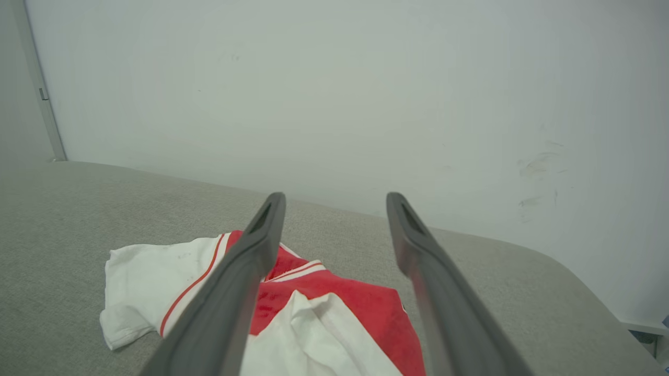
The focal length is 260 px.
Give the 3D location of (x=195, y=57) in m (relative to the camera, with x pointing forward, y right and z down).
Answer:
(0.614, -0.339, -0.312)

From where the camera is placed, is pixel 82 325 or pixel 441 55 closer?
pixel 82 325

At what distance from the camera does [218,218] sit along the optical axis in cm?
38.8

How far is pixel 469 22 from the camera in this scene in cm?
49.2

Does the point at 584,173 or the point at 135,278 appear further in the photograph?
the point at 584,173

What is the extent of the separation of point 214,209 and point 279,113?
31.2 cm

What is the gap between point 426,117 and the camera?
1.876 feet

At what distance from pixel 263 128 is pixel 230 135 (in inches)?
3.87

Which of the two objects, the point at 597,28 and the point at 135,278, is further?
the point at 597,28

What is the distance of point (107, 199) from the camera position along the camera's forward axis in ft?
1.311

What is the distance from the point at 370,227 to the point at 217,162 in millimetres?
496

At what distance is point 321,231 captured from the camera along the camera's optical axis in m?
0.396

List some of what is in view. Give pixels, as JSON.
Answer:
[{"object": "thin vertical grey trim strip", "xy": [38, 88]}]

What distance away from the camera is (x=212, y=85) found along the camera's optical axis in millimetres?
633

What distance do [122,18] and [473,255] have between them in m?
0.944

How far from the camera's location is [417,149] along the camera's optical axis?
0.601 meters

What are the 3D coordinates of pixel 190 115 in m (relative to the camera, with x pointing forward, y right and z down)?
(0.674, -0.382, -0.184)

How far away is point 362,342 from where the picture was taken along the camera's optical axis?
0.177 meters
